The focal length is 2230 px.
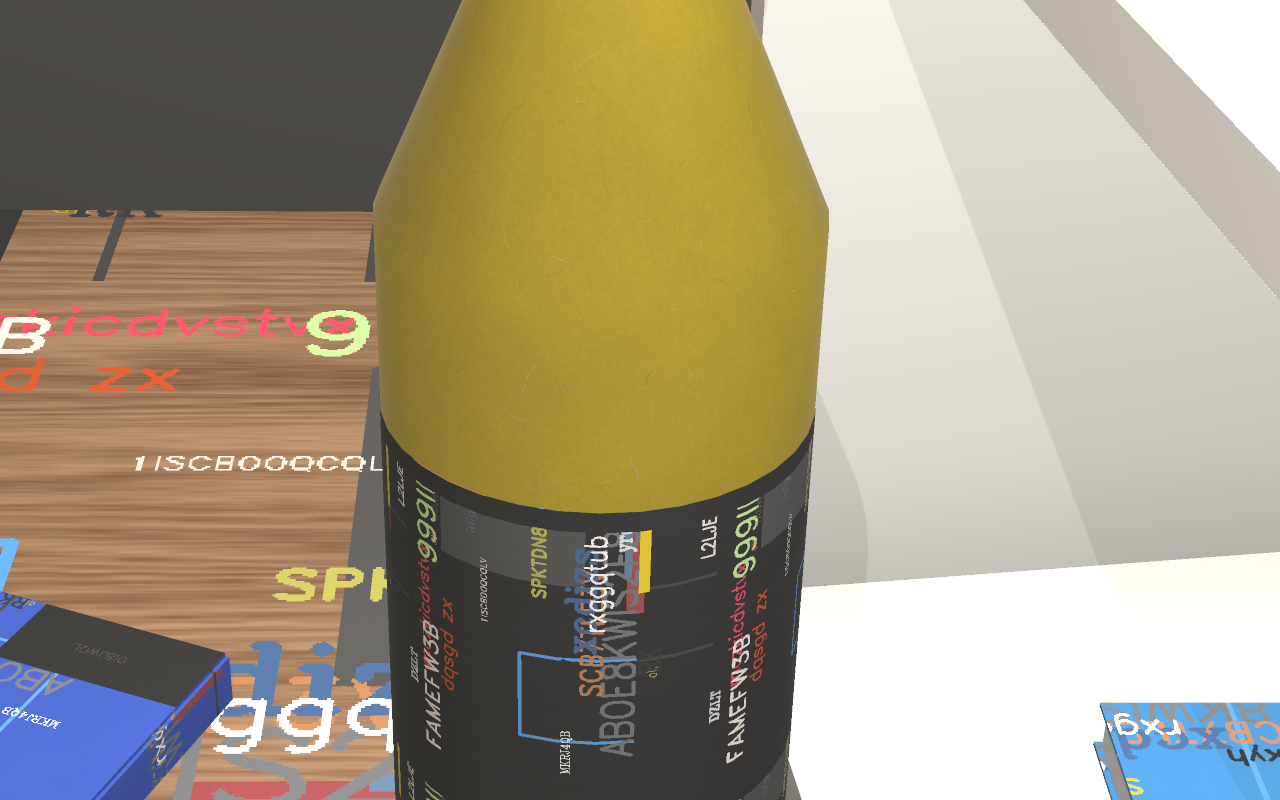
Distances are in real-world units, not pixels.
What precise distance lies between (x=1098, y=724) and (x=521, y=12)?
27.0cm

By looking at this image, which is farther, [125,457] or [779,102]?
[125,457]

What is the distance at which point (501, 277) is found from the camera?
0.340 meters

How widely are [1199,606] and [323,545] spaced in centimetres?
23.4

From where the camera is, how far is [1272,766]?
0.500 meters

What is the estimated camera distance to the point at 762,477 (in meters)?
0.367

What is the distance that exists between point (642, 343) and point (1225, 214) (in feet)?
0.356

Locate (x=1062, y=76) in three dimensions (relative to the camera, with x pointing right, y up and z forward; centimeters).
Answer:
(9.7, 7.4, 51.2)

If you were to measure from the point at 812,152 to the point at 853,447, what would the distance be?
8.3 cm

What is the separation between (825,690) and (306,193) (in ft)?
1.660

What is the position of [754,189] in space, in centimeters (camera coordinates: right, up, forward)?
(1.8, 3.3, 34.6)

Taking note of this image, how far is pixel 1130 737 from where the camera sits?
1.664ft

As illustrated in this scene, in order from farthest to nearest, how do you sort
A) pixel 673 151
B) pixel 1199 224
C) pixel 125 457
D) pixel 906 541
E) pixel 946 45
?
pixel 125 457 > pixel 906 541 > pixel 1199 224 > pixel 946 45 > pixel 673 151

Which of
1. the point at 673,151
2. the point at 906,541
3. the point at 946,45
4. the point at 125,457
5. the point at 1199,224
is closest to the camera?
the point at 673,151

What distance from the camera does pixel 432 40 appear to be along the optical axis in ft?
3.100

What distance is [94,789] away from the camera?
500mm

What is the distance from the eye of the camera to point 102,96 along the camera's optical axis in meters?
0.952

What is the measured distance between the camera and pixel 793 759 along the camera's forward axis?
517 millimetres

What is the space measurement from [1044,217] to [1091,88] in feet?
0.110

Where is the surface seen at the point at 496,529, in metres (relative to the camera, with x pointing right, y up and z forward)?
(-0.023, -0.021, 0.363)

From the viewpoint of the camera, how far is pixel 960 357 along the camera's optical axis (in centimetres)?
54.7

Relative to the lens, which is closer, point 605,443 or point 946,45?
point 605,443

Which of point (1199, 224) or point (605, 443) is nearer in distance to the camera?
point (605, 443)
